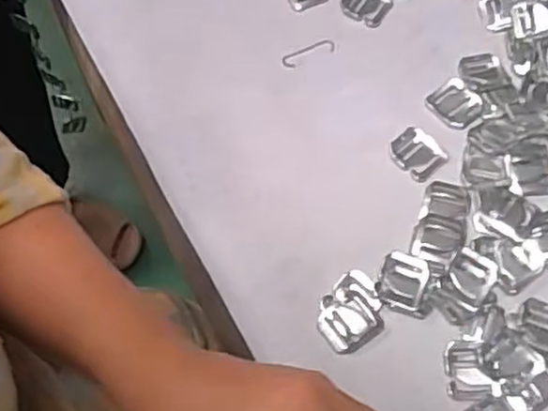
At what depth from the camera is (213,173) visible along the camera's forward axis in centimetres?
47.1

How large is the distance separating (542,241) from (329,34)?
21.9cm

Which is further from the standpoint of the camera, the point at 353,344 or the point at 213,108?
the point at 213,108

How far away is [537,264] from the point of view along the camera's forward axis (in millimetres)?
438

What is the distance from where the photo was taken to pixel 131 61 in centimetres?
51.5

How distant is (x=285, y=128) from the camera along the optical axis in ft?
1.605

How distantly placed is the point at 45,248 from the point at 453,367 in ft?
0.806

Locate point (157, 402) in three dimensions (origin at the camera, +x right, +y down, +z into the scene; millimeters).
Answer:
(-48, 80, 281)

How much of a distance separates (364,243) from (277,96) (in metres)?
0.133

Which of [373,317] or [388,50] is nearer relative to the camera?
[373,317]

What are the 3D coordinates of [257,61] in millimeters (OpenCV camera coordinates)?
(-12, -108, 515)

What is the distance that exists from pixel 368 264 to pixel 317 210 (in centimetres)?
5.0

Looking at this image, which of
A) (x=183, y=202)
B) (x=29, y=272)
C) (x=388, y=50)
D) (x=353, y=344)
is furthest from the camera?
(x=388, y=50)

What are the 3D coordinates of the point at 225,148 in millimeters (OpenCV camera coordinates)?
(-34, -40, 480)

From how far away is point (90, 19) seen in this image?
1.763 feet

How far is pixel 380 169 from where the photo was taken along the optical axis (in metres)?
0.471

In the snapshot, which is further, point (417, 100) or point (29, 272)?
point (417, 100)

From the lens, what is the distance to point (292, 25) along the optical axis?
0.532 m

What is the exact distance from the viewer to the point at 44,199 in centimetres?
35.3

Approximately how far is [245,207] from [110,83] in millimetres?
149

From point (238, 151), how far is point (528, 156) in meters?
0.198

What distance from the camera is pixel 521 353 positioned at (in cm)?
40.8

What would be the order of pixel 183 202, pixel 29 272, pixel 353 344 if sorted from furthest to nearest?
pixel 183 202
pixel 353 344
pixel 29 272
